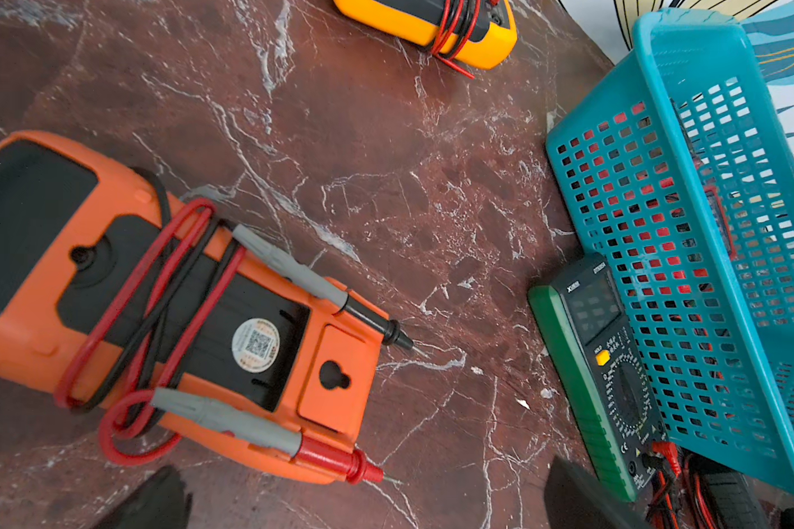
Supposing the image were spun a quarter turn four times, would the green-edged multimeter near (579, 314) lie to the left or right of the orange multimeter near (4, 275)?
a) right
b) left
a

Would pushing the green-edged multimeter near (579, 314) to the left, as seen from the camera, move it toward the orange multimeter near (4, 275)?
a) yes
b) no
a

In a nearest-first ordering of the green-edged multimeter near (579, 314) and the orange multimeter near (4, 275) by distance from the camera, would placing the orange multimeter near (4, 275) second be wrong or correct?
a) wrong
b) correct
a

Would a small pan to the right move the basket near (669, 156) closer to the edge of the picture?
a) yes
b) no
b

